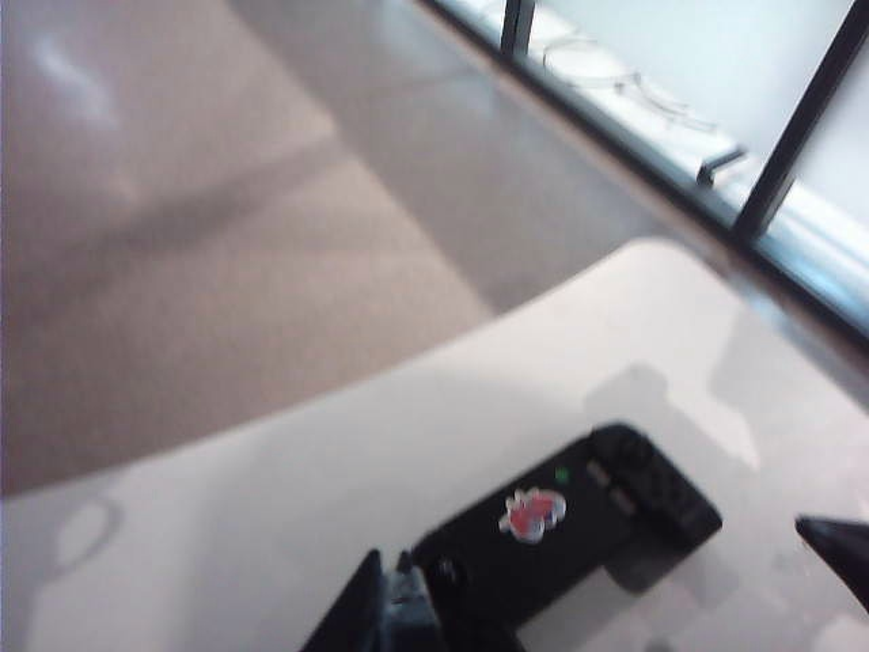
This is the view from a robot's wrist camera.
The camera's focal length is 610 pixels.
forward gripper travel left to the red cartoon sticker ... 26 cm.
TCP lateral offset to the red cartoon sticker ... 7 cm to the right.
